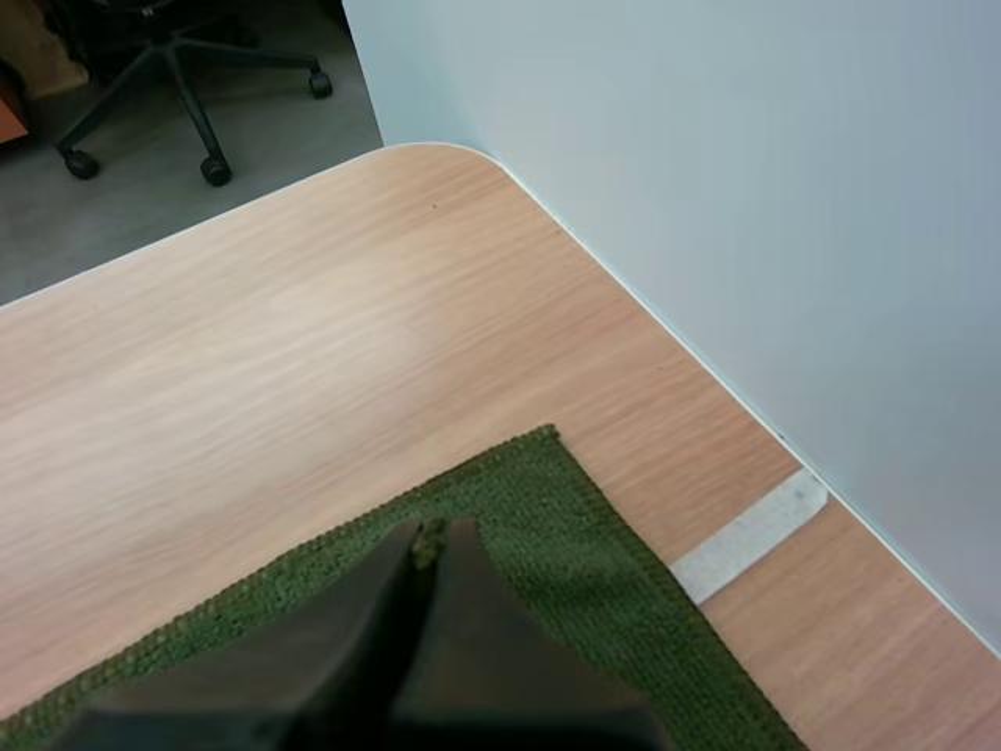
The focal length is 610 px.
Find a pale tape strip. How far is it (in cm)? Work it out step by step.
Pixel: (753, 537)
Edge pixels: (738, 516), (766, 553)
Size in the image = √((766 − 738)² + (553 − 516)²) = 46 px
Actual size ≈ 1.2 cm
Distance = focal length × actual size / size in the image = 610 × 1.2 / 46 = 15.9 cm
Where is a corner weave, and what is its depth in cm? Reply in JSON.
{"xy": [546, 518], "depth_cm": 16.9}
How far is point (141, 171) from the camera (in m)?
1.459
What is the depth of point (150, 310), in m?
0.227
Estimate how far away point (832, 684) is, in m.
0.144
